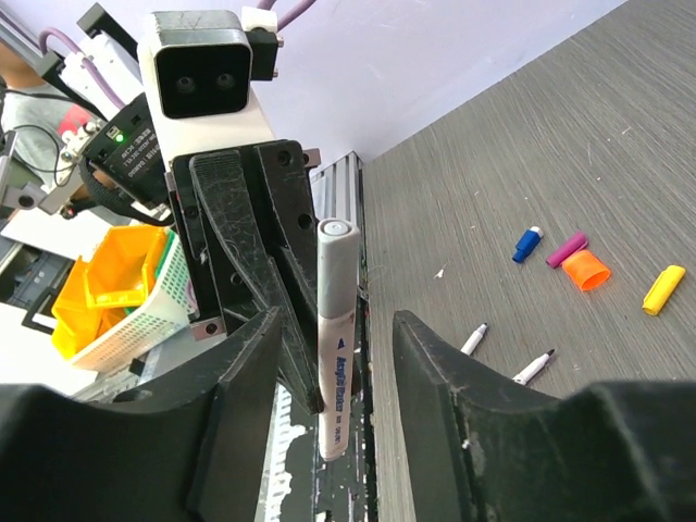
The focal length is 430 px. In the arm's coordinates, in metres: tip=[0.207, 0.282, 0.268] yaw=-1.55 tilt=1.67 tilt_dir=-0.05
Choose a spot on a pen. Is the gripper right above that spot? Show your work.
Pen: pixel (535, 367)
Spot straight below the gripper: (546, 514)
Error right in the image ≈ 0.029 m, after correcting for the viewing angle (in raw pixels, the point is left of the landing spot)
Error up in the image ≈ 0.104 m
Image right, in the arm's axes = (cos(yaw), sin(yaw)) = (cos(-1.55), sin(-1.55)) = (0.021, -1.000)
Image up, in the arm's axes = (-sin(yaw), cos(yaw)) = (1.000, 0.021)
Move = error right × image right + error up × image up = 0.029 × (0.021, -1.000) + 0.104 × (1.000, 0.021) = (0.105, -0.027) m
New position = tip + move = (0.207, 0.282) + (0.105, -0.027) = (0.312, 0.255) m
Distance to move = √(0.105² + (-0.027)²) = 0.108 m
Lined up (within 0.02 m)? 0.108 ≥ 0.02, so no
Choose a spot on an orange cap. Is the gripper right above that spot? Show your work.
Orange cap: pixel (583, 266)
Spot straight below the gripper: (546, 514)
Error right in the image ≈ 0.099 m
Error up in the image ≈ 0.172 m
Image right, in the arm's axes = (cos(yaw), sin(yaw)) = (cos(-1.55), sin(-1.55)) = (0.021, -1.000)
Image up, in the arm's axes = (-sin(yaw), cos(yaw)) = (1.000, 0.021)
Move = error right × image right + error up × image up = 0.099 × (0.021, -1.000) + 0.172 × (1.000, 0.021) = (0.174, -0.095) m
New position = tip + move = (0.207, 0.282) + (0.174, -0.095) = (0.381, 0.187) m
Distance to move = √(0.174² + (-0.095)²) = 0.198 m
Lined up (within 0.02 m)? 0.198 ≥ 0.02, so no
